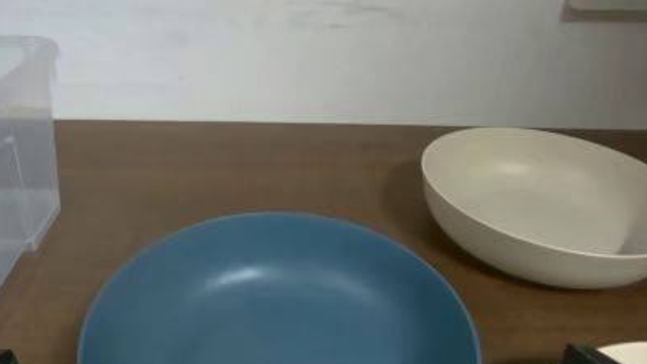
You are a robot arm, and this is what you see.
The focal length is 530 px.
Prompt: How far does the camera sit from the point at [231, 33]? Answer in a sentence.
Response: The estimated depth of the point at [231, 33] from the camera is 579 millimeters.

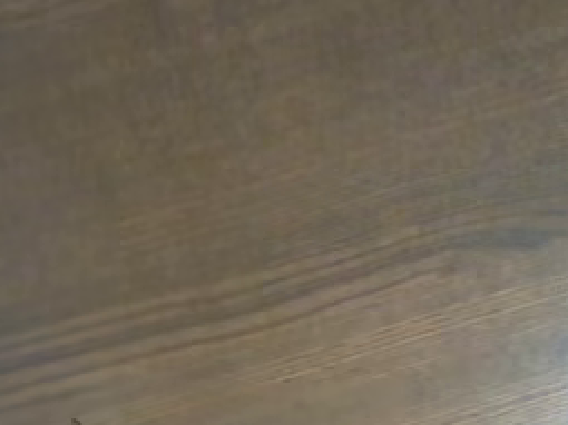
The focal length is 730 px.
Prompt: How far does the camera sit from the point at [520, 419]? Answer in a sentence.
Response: The estimated depth of the point at [520, 419] from the camera is 340 millimeters.

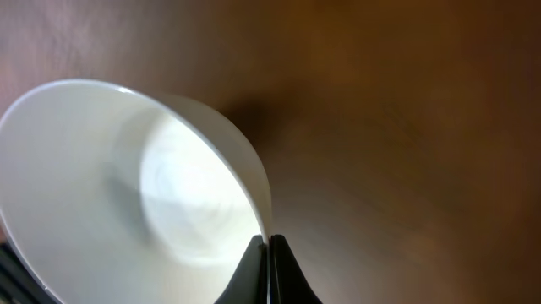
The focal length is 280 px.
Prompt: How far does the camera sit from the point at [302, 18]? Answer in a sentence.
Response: The estimated depth of the point at [302, 18] from the camera is 148 millimeters.

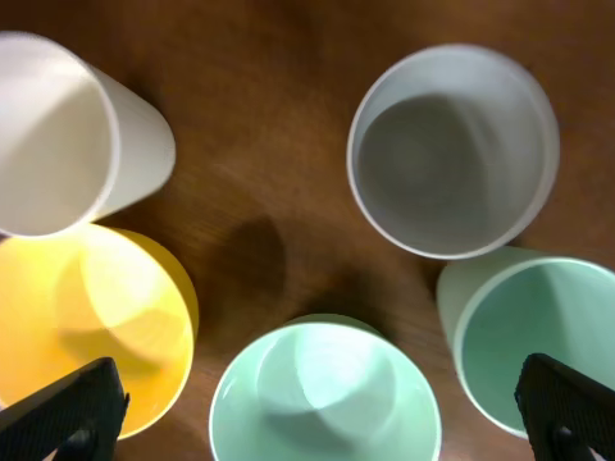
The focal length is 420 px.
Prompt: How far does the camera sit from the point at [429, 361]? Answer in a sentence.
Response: The estimated depth of the point at [429, 361] from the camera is 250 millimeters.

